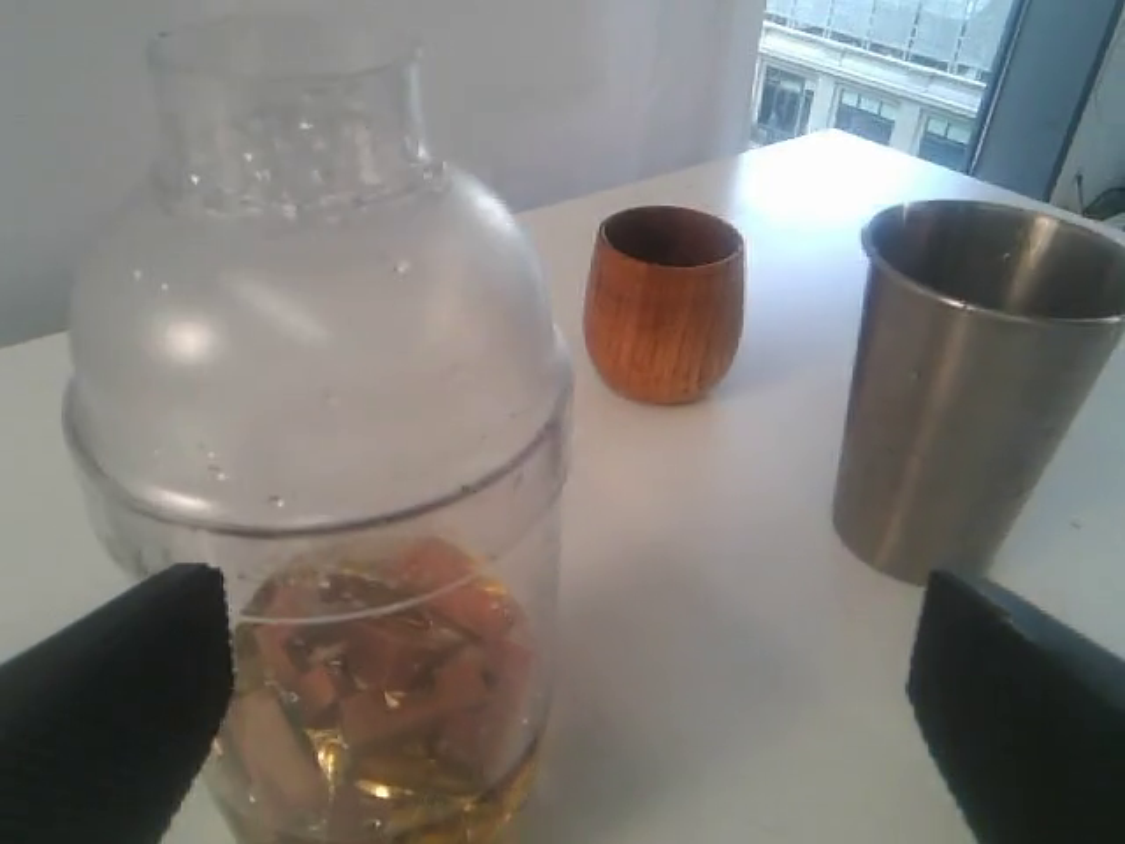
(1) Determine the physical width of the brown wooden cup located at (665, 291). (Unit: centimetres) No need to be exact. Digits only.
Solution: 7
